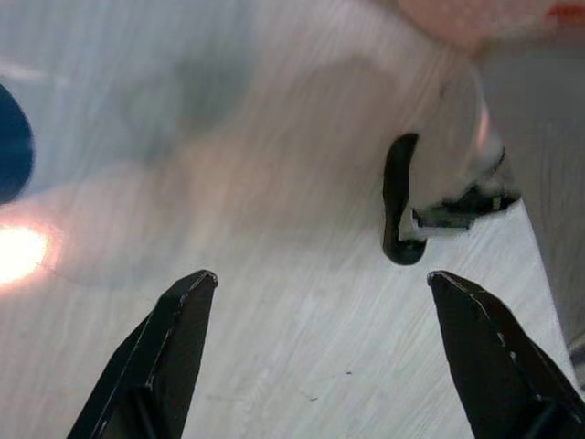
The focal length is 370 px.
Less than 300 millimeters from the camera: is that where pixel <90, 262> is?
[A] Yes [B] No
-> [B] No
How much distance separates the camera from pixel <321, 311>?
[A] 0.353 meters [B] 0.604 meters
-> [B] 0.604 meters
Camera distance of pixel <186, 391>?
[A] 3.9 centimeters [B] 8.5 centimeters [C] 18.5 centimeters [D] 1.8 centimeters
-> [B] 8.5 centimeters
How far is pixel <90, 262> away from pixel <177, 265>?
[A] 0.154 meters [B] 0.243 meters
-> [A] 0.154 meters
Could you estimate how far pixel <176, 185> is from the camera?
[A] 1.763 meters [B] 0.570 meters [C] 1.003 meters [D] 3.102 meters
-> [B] 0.570 meters
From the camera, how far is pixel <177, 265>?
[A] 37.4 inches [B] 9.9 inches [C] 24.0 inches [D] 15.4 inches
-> [C] 24.0 inches
